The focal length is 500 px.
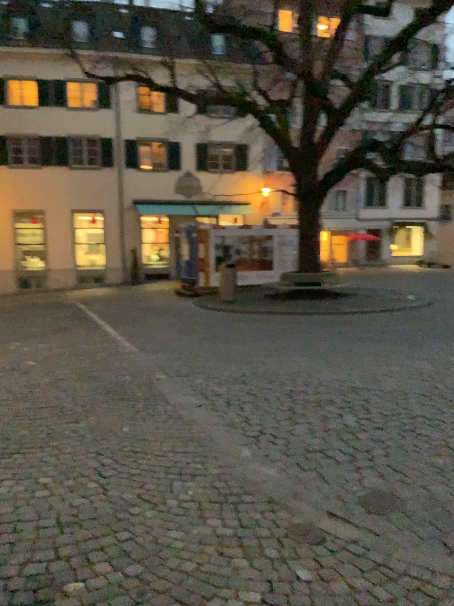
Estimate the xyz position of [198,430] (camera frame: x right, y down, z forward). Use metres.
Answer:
(-0.24, 1.16, 4.36)

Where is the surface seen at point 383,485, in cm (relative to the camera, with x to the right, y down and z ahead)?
(104, 125, 333)

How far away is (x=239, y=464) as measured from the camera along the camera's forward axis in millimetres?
3699

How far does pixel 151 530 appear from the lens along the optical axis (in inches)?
108

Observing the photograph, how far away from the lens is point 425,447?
388 centimetres

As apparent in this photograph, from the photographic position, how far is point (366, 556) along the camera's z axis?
8.55ft

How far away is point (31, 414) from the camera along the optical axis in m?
4.65

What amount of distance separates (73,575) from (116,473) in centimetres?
114

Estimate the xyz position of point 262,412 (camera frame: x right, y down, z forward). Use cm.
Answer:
(35, 110, 481)

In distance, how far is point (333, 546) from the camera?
2.68 m

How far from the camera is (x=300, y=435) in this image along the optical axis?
4.22 metres

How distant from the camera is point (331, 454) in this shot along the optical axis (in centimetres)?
383

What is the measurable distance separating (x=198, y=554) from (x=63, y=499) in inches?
38.8

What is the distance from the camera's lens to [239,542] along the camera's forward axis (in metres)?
2.68
